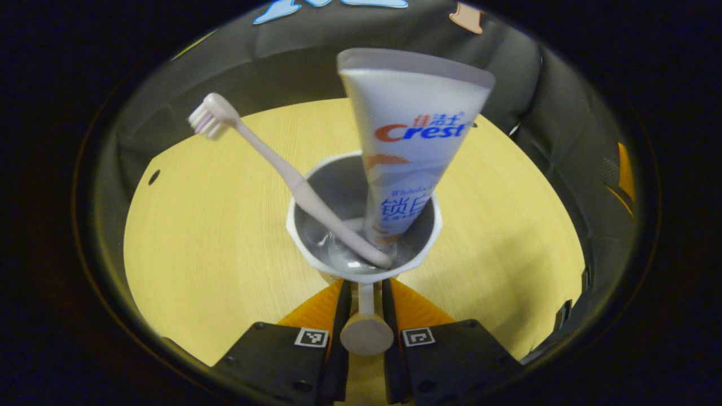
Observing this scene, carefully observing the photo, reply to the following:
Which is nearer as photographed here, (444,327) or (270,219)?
(444,327)

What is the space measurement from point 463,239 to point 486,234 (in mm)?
44

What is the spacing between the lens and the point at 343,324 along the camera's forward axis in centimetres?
8.0

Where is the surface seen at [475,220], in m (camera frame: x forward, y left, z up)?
(0.215, -0.156, -0.018)

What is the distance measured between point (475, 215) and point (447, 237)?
63 millimetres

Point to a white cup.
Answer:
[303, 246]

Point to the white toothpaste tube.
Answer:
[414,151]

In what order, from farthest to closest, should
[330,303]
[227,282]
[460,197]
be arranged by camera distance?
[460,197], [227,282], [330,303]

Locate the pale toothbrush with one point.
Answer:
(271,160)

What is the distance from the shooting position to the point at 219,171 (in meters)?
0.224

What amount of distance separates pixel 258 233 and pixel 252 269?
0.049 metres

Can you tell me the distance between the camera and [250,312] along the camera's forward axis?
137mm

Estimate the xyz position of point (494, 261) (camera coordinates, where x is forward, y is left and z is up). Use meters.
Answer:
(0.188, -0.180, -0.081)

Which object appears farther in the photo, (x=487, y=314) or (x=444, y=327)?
(x=487, y=314)

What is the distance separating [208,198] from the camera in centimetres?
19.8

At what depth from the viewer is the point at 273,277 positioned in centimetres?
16.3

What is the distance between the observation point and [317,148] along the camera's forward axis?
0.853 feet

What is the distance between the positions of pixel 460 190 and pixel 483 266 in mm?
127

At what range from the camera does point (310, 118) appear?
0.307 metres

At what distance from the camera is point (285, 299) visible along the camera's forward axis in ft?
0.500
